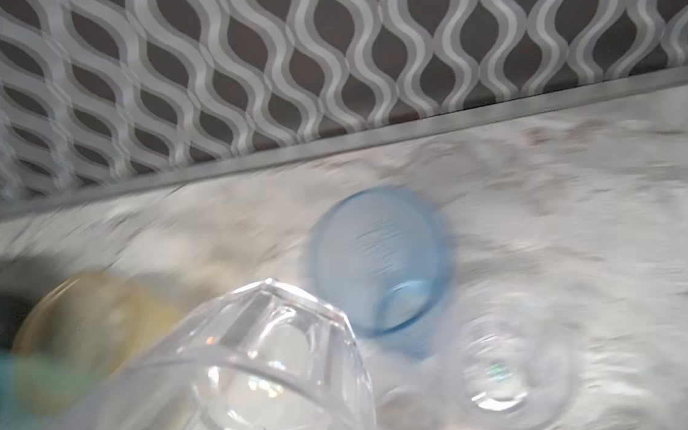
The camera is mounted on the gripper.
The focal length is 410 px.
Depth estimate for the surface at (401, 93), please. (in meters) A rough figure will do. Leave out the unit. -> 0.43
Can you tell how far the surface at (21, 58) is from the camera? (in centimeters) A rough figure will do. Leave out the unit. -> 43
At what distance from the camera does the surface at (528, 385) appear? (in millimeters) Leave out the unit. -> 290
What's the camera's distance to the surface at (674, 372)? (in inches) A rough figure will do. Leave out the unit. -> 10
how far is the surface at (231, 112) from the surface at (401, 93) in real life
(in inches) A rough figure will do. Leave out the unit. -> 7
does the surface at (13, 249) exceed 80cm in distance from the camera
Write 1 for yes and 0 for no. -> 0
